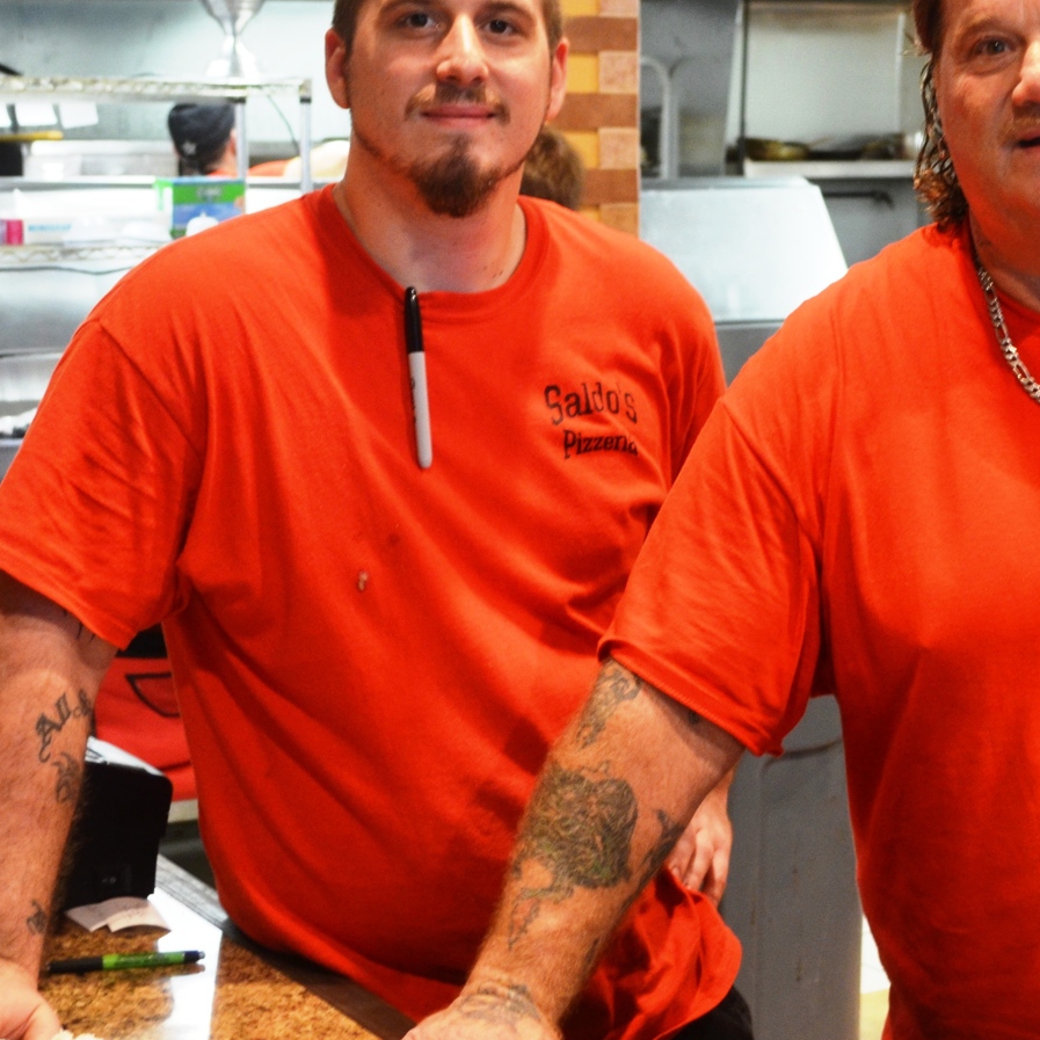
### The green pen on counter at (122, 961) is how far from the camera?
It's 226 centimeters away.

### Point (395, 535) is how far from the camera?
It's 237 centimeters away.

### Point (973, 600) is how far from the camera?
It's 218 centimeters away.

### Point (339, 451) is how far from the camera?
It's 237 centimeters away.

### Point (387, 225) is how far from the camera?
It's 247 centimeters away.

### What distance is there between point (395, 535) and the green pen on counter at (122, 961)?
Estimated: 38 centimeters.

